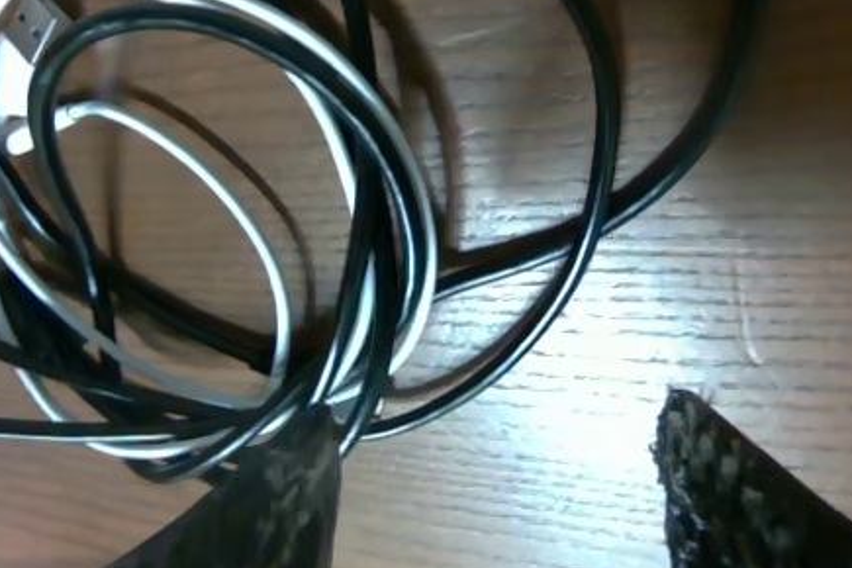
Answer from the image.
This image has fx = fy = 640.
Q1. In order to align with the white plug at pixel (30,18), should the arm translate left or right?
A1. My answer: left.

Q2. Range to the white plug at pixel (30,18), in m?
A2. Depth: 0.139 m.

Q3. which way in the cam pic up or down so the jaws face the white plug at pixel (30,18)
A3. Shift up, then it points at the white plug at pixel (30,18).

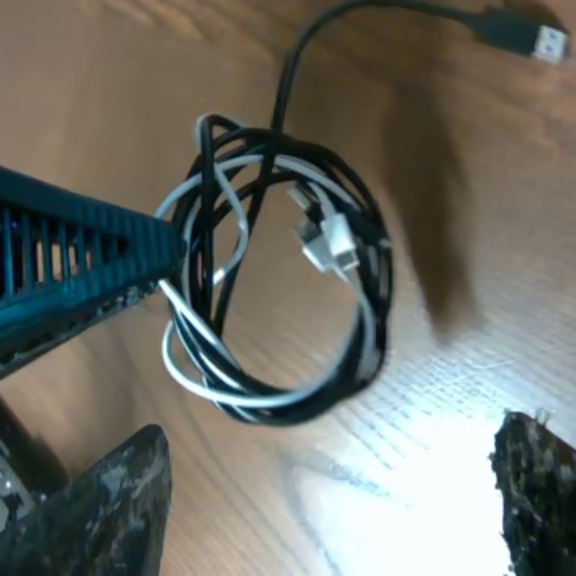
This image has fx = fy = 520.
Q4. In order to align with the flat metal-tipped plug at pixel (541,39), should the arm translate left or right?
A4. My answer: right.

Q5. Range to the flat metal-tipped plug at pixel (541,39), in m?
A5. Depth: 0.230 m.

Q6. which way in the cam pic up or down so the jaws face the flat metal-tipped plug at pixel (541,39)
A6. Shift up, then it points at the flat metal-tipped plug at pixel (541,39).

